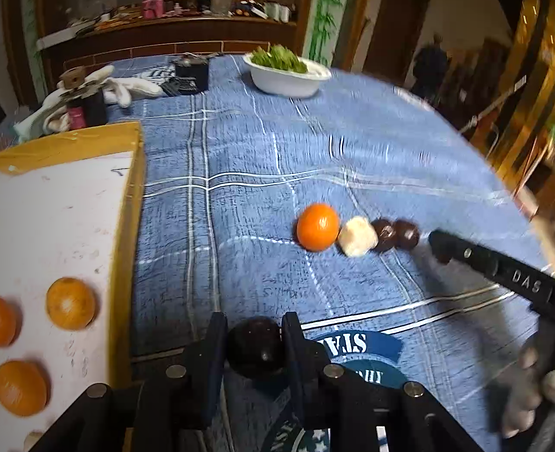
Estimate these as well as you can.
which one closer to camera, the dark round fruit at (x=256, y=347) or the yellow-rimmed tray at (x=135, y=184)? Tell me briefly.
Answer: The dark round fruit, by the look of it.
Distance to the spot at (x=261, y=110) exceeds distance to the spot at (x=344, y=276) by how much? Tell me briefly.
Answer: Approximately 16.0 centimeters.
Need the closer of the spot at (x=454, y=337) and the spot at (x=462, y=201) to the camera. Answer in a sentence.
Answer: It looks like the spot at (x=454, y=337) is nearer.
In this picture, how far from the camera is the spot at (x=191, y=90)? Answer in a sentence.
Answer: The depth is 36.2 centimeters.
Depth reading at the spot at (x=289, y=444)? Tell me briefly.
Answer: Estimated at 10.6 centimeters.
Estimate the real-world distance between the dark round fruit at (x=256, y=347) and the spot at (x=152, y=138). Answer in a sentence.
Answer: My estimate is 26.1 centimeters.
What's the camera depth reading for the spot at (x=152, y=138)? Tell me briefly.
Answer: Approximately 26.7 centimeters.
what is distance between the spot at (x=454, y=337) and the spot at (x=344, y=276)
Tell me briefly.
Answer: Best guess: 10.9 centimeters.
